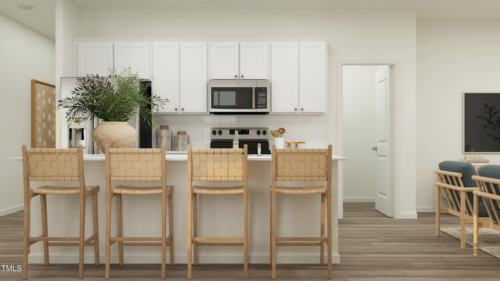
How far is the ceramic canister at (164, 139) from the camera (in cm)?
419.1
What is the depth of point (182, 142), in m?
4.273
